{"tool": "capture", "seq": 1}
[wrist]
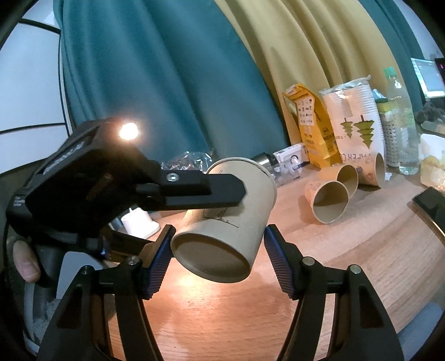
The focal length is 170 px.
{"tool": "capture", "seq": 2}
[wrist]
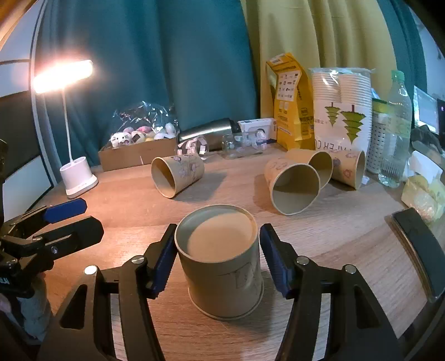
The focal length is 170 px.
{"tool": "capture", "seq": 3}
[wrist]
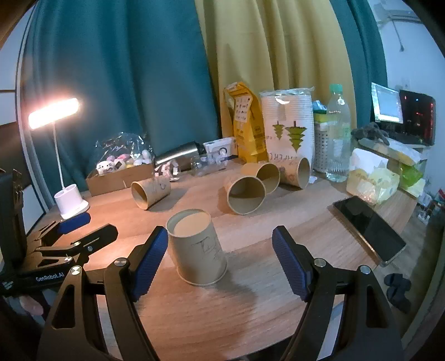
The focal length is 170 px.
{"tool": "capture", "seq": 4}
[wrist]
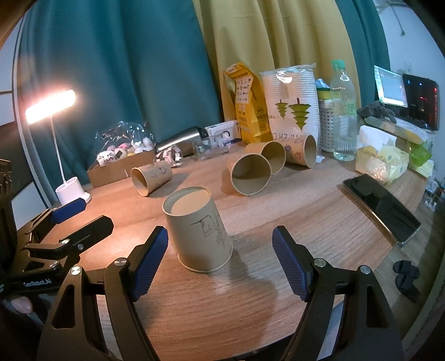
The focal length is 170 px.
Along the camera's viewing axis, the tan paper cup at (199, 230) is 16 centimeters out.
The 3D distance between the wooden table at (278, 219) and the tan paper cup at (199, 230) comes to 13 centimeters.
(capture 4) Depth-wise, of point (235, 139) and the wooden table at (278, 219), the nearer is the wooden table at (278, 219).
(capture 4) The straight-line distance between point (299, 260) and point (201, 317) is 12 centimeters.
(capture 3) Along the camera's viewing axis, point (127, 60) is 43 centimeters out.
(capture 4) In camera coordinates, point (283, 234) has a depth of 10 centimeters.
